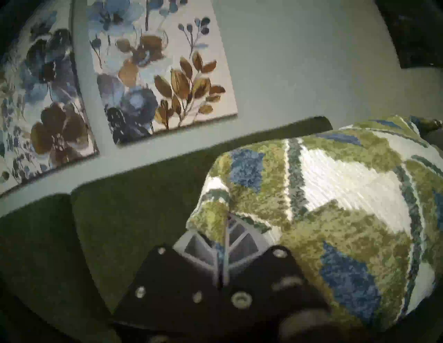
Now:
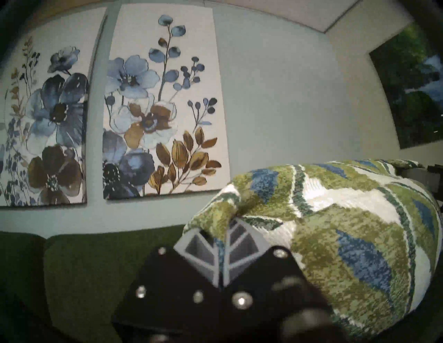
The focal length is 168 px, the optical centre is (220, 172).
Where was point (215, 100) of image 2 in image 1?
[207, 20]
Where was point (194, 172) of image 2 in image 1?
[199, 101]
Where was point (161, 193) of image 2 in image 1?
[170, 127]
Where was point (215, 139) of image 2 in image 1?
[214, 62]
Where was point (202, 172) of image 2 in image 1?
[207, 100]
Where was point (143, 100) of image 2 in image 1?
[130, 33]
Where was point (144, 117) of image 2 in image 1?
[134, 51]
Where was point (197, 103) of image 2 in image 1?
[189, 25]
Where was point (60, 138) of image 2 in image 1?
[54, 96]
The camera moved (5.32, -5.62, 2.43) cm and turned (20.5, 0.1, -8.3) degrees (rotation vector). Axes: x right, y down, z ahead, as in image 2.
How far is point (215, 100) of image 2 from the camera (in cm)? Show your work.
Match in image 1: (207, 20)
Lens distortion: too large to triangulate
Depth by eye ≈ 91.1 cm
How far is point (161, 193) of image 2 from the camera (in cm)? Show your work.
Match in image 1: (170, 127)
Lens distortion: small
With the camera's turn undone = (170, 127) rotated by (-20.5, -0.1, 8.3) degrees = (174, 181)
Parallax in x = 174 - 161 = 13 px
Pixels from centre = 174 - 220 = -46 px
Depth = (focal length × move right - pixels from centre × move ahead) / parallax = (168 × 5.32 - (-46) × 2.43) / 13 = (893.76 - (-111.78)) / 13 = 1005.54 / 13 = 77.3 cm
